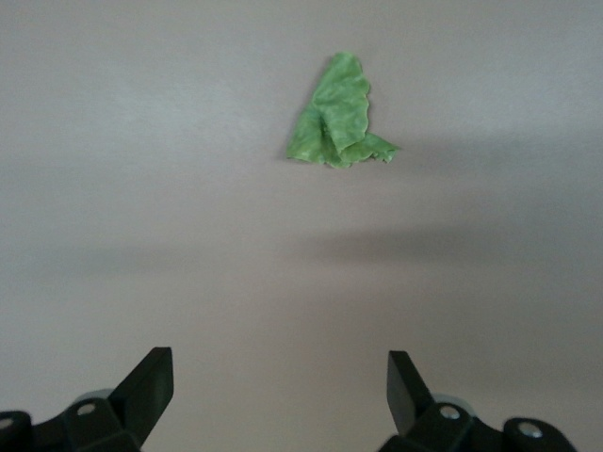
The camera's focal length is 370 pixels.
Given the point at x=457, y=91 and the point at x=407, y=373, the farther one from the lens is the point at x=457, y=91.
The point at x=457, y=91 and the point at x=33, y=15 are 43.0 centimeters apart.
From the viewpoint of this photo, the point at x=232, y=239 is 40.8 centimeters away.
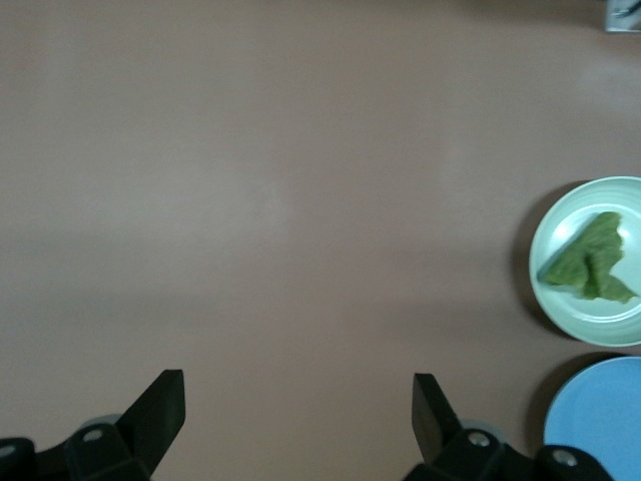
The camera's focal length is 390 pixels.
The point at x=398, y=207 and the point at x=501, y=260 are 14.3 centimeters apart.
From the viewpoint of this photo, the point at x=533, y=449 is 48.4 centimeters away.
